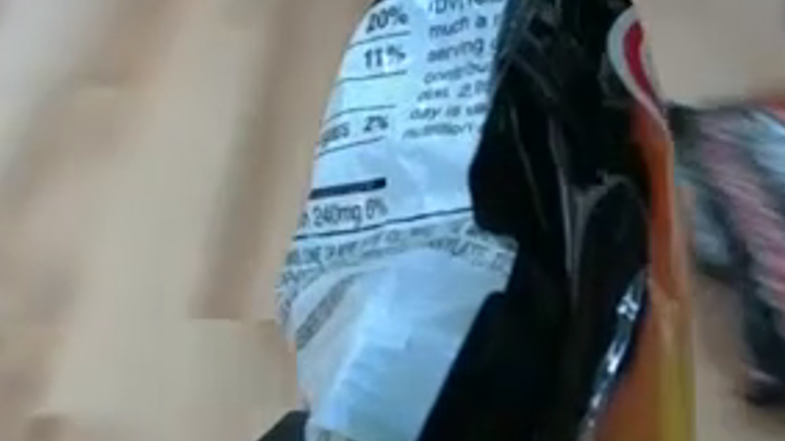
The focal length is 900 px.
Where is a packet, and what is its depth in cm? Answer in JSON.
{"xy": [486, 262], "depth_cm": 7.6}
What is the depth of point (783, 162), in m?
0.32
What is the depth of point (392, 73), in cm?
8.9
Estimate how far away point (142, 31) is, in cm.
43.2
